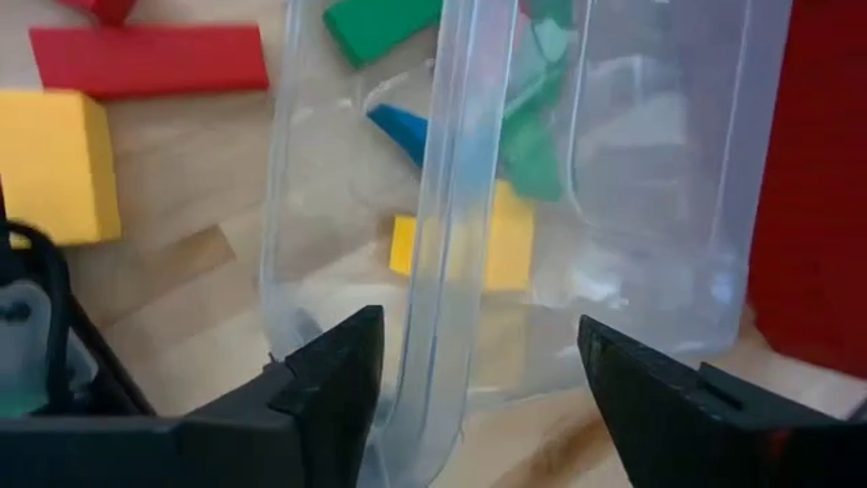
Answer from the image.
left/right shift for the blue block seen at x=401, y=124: 3 cm to the left
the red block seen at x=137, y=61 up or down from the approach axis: up
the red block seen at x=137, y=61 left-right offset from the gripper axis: 15 cm to the left
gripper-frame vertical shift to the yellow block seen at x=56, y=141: 4 cm up
